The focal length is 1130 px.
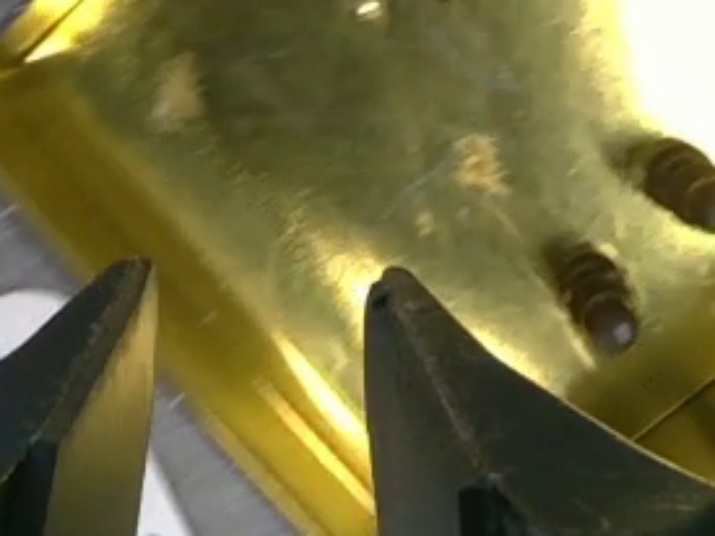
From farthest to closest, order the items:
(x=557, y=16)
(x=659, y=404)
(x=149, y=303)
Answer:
1. (x=659, y=404)
2. (x=557, y=16)
3. (x=149, y=303)

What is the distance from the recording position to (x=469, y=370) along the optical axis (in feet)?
0.342

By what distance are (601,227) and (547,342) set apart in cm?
3.1

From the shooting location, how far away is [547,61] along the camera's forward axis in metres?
0.262

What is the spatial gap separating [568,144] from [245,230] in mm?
80

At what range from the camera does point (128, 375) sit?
4.52 inches

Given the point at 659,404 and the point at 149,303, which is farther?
the point at 659,404

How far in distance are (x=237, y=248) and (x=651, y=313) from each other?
10.1 cm

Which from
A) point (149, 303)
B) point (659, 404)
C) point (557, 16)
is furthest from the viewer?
point (659, 404)

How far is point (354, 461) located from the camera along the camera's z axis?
289 mm

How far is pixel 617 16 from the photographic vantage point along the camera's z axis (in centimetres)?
25.9

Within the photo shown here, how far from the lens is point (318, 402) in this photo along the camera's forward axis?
286mm

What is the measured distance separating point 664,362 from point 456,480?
212 mm

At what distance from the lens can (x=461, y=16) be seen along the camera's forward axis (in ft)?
0.852

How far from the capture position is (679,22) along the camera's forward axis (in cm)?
25.9

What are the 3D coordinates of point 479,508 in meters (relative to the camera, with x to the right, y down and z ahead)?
(0.007, 0.014, 0.071)

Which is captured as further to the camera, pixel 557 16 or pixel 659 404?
pixel 659 404

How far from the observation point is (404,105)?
0.873ft

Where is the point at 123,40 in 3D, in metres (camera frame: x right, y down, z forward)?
(-0.057, -0.055, 0.264)

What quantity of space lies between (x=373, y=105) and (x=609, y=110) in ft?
0.180

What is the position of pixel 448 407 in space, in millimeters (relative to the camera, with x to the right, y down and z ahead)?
(7, 11, 94)

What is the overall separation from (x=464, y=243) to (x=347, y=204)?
0.030 m
